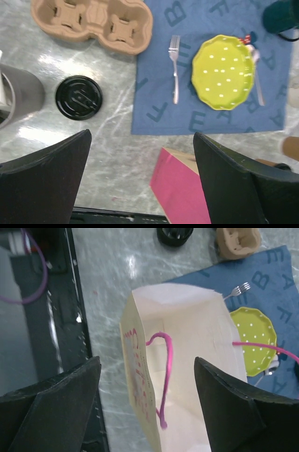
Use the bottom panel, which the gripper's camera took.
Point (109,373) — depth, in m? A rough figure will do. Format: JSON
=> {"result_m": 0.45}
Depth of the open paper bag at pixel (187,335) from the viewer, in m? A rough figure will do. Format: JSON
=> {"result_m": 0.36}
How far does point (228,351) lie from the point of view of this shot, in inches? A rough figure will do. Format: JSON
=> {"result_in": 10}
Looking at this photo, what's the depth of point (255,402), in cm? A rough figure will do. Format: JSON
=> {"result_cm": 6}
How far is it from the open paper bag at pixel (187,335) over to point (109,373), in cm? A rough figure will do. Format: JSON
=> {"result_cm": 22}
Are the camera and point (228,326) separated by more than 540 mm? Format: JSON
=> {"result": false}
